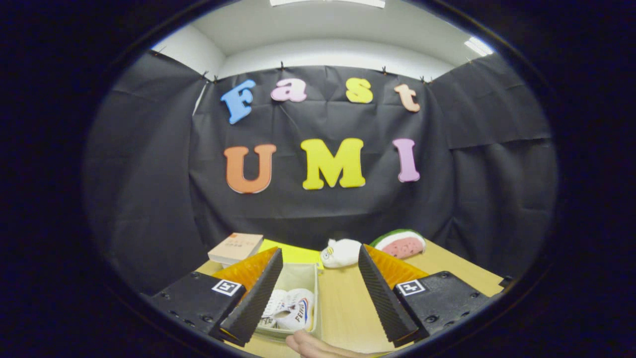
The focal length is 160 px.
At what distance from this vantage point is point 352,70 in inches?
36.17

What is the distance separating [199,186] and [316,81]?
3.591 ft

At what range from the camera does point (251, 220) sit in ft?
2.738

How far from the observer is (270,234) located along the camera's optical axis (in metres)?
0.846

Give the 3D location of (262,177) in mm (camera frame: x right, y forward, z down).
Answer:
(-336, 854, -35)

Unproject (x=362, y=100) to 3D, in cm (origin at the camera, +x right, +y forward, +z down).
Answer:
(26.8, 92.0, -63.8)

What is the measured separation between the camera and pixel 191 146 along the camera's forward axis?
721mm

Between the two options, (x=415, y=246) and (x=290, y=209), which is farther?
(x=290, y=209)

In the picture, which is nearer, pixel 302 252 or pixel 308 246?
pixel 302 252

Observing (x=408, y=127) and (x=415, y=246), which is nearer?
(x=415, y=246)

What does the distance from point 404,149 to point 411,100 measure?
525mm

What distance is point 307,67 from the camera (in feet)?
2.897

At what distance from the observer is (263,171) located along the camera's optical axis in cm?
85.5

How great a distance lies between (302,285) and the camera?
366 millimetres

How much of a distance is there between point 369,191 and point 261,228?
673 mm

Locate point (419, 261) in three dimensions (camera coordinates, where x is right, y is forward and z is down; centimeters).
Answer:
(42.9, 52.8, 40.4)

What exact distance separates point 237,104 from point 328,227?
107.4cm

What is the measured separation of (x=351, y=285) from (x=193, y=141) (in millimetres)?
1196

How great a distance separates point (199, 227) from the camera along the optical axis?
75.1 cm

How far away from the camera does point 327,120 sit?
0.895 meters

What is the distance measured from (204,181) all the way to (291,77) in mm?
974
